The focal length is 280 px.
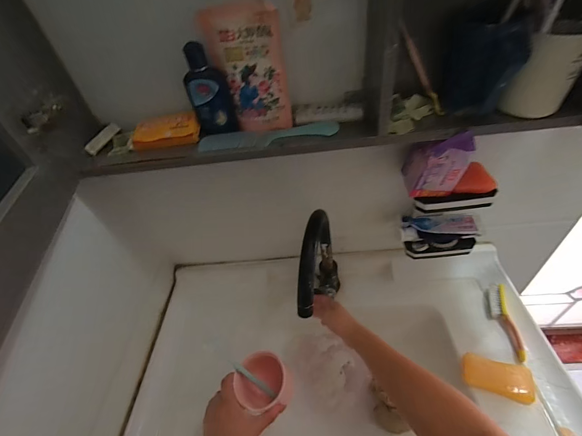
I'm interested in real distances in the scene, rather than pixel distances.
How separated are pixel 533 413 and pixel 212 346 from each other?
0.614 meters

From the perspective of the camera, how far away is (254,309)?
701 millimetres

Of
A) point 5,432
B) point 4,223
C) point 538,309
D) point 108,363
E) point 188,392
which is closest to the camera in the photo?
point 4,223

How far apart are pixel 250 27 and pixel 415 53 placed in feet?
0.735

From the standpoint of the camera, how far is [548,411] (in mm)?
485

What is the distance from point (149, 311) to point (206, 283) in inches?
5.57

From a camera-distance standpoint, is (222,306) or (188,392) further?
(222,306)

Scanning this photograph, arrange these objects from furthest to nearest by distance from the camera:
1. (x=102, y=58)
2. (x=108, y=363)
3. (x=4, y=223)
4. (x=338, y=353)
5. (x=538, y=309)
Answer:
(x=538, y=309) > (x=338, y=353) > (x=108, y=363) > (x=102, y=58) > (x=4, y=223)

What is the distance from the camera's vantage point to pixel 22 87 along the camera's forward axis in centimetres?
35.8

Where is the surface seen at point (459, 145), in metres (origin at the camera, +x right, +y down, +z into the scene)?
(0.238, -0.103, 0.402)

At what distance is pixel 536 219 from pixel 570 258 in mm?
633

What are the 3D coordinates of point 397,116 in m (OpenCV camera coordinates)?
(0.150, -0.144, 0.403)

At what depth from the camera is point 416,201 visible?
1.618ft

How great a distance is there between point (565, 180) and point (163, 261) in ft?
2.964

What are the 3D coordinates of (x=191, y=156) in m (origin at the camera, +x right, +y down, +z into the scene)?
(-0.145, -0.090, 0.414)

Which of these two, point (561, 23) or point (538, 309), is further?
point (538, 309)

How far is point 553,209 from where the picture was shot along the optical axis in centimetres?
64.1

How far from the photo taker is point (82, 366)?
46.4 cm

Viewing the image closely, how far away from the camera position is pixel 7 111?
32.6 cm

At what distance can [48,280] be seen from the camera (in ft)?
1.351

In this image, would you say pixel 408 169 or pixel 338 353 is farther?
pixel 338 353

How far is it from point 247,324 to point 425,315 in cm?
41.8

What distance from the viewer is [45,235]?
13.11 inches
